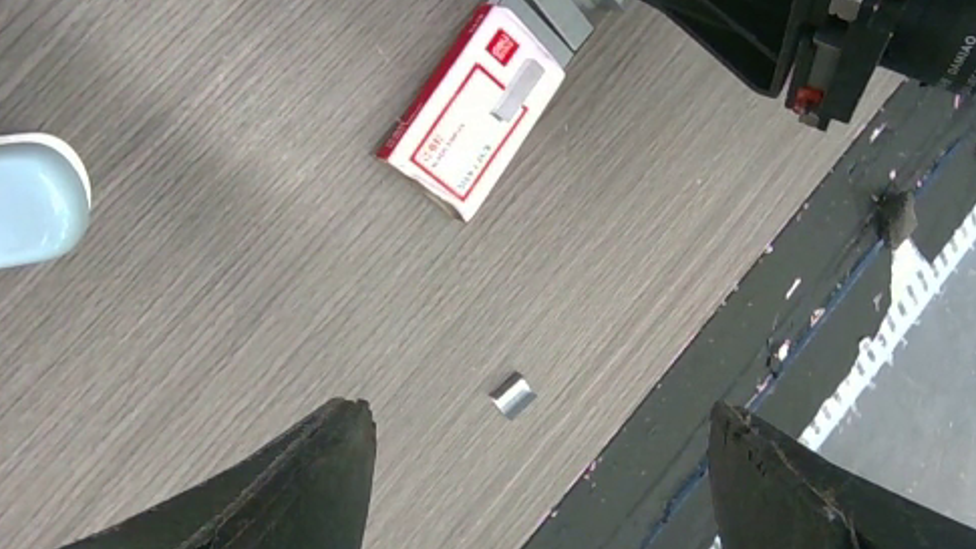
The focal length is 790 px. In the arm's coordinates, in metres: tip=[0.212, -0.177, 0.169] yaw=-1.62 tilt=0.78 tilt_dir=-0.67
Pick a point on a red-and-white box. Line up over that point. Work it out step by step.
Red-and-white box: pixel (488, 93)
Going straight down, the gripper lands at: (320, 272)
Offset right in the picture ≈ 0.060 m
Offset up in the picture ≈ 0.061 m
Picture right, in the arm's axes = (cos(yaw), sin(yaw)) = (cos(-1.62), sin(-1.62)) = (-0.049, -0.999)
Picture up, in the arm's axes = (-sin(yaw), cos(yaw)) = (0.999, -0.049)
Move = offset right × picture right + offset up × picture up = 0.060 × (-0.049, -0.999) + 0.061 × (0.999, -0.049) = (0.058, -0.063) m
Goal = tip + move = (0.212, -0.177) + (0.058, -0.063) = (0.270, -0.240) m
Distance to move = √(0.058² + (-0.063)²) = 0.086 m
Lined up already (within 0.02 m)? 0.086 ≥ 0.02, so no
